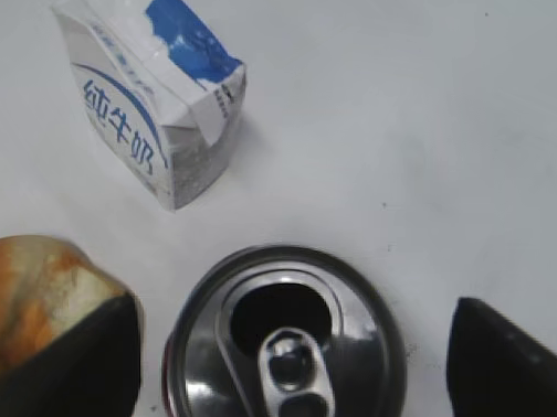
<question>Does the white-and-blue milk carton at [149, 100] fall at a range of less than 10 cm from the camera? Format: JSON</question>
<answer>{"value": false}</answer>
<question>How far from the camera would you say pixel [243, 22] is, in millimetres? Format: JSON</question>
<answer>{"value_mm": 314}</answer>
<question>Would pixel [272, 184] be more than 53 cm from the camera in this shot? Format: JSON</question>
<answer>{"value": false}</answer>
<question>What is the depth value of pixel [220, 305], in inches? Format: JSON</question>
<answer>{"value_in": 4.9}</answer>
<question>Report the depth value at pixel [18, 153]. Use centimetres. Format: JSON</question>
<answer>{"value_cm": 26.9}</answer>
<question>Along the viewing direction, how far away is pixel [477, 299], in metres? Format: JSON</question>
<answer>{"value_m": 0.289}</answer>
